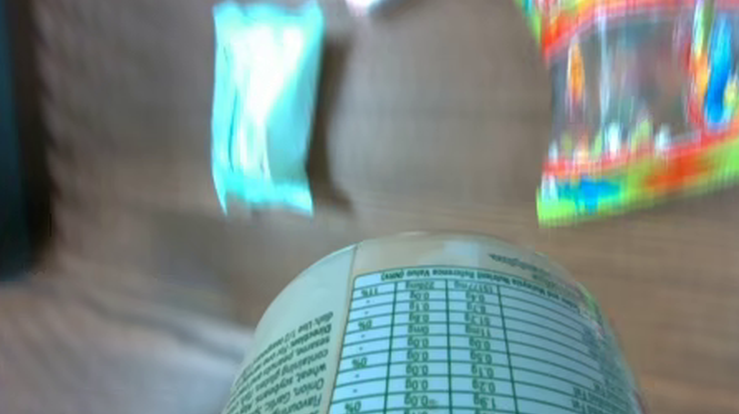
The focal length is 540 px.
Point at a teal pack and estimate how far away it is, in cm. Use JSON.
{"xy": [270, 37], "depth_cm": 32.1}
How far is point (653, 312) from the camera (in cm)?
31.8
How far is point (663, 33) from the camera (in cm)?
26.2
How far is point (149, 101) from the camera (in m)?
0.386
